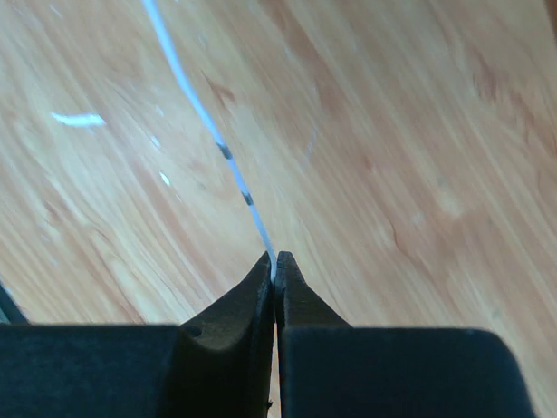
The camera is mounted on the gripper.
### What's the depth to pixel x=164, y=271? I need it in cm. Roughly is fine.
28

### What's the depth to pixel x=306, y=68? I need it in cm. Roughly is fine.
27

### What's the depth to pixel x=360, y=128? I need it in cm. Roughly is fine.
27

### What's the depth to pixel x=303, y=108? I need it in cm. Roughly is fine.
27

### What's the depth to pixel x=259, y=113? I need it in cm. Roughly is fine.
27

